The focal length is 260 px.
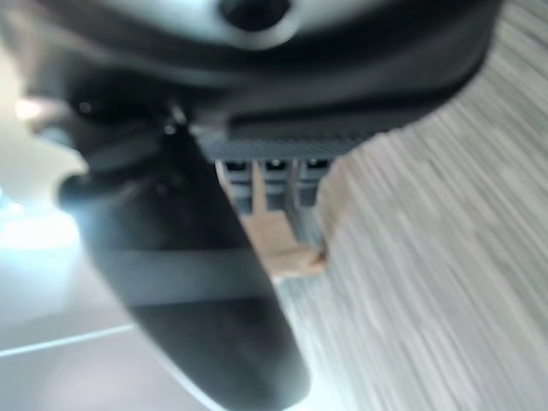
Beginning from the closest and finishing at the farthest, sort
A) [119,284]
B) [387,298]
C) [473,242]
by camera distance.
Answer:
[119,284], [473,242], [387,298]

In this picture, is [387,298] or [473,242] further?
[387,298]

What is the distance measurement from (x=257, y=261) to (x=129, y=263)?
0.035 metres

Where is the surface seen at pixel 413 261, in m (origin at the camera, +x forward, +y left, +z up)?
(0.788, -0.427, -0.144)

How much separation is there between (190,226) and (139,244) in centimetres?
1.2

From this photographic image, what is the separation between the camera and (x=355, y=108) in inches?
2.40

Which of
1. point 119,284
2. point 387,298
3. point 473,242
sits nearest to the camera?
point 119,284

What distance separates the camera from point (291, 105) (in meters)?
0.065

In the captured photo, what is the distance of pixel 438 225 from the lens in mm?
718

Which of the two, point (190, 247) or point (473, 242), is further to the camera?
point (473, 242)

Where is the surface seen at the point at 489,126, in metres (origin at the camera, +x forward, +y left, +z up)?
(0.608, -0.511, 0.208)

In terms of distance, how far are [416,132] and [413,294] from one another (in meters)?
0.489

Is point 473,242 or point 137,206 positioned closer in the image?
point 137,206

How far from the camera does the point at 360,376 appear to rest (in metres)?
1.018

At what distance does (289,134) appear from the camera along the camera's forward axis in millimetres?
72

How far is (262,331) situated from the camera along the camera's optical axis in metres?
0.071

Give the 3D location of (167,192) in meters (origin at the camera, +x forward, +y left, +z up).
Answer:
(0.063, 0.026, 0.005)

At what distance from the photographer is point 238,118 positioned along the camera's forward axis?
2.57 inches

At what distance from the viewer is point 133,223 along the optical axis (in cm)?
6.2

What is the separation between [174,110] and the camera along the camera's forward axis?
0.205 feet

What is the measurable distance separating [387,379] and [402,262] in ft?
1.412

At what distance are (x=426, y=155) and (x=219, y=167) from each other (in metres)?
0.781

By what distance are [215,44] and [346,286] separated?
110.2 centimetres
